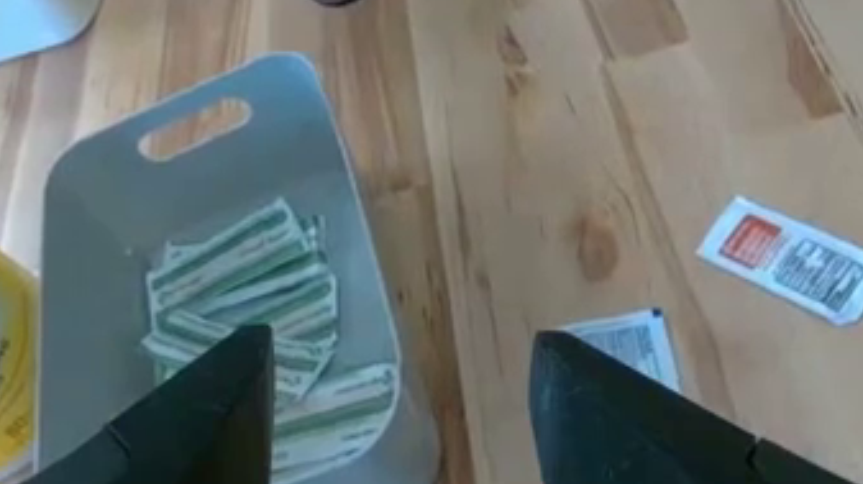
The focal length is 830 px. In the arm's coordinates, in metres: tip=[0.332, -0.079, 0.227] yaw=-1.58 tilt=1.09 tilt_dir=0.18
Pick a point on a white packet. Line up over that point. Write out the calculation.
White packet: at (772, 249)
Where the gripper would land: below the picture
Gap right in the picture ≈ 0.096 m
Gap up in the picture ≈ 0.148 m
Picture right, in the arm's axes = (cos(yaw), sin(yaw)) = (cos(-1.58), sin(-1.58)) = (-0.009, -1.000)
Picture up, in the arm's axes = (-sin(yaw), cos(yaw)) = (1.000, -0.009)
Move = gap right · picture right + gap up · picture up = 0.096 · (-0.009, -1.000) + 0.148 · (1.000, -0.009) = (0.147, -0.097) m
Goal = tip + move = (0.332, -0.079) + (0.147, -0.097) = (0.479, -0.176) m
Distance to move = √(0.147² + (-0.097)²) = 0.176 m
Lined up to begin with (within 0.02 m)? 0.176 ≥ 0.02, so no
